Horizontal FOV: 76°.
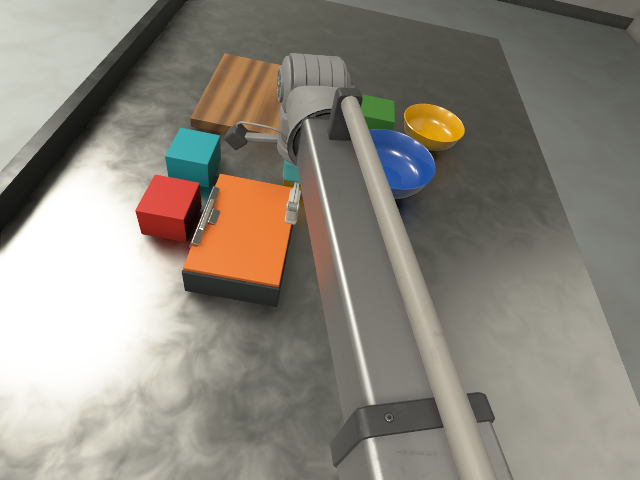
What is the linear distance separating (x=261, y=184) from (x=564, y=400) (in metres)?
0.61

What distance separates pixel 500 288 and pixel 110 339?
2.183ft

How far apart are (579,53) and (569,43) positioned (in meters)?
0.19

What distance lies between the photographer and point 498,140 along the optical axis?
42.72 inches

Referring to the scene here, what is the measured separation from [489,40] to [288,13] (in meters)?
0.73

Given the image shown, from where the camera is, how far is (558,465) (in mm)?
585

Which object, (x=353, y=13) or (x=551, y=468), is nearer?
(x=551, y=468)

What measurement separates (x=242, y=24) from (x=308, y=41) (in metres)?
0.21

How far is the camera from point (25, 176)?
2.318ft

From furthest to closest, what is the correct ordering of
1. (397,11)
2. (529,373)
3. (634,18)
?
(634,18) → (397,11) → (529,373)

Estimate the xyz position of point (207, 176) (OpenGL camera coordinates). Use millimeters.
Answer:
(-214, 121, -785)

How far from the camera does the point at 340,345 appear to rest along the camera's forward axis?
27.8 cm

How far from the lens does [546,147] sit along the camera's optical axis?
2684 mm

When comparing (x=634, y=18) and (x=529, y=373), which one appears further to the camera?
(x=634, y=18)

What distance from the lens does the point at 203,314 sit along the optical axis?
640 mm

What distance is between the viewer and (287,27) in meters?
1.29

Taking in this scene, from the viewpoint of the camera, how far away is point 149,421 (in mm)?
535

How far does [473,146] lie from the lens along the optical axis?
41.29 inches

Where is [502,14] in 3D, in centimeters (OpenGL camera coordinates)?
(180.4, 222.9, -407.3)

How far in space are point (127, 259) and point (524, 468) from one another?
67.5 centimetres

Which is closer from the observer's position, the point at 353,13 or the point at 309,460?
the point at 309,460

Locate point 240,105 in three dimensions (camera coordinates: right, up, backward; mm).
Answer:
(-184, 312, -955)

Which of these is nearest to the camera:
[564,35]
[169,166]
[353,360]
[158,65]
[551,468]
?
[353,360]
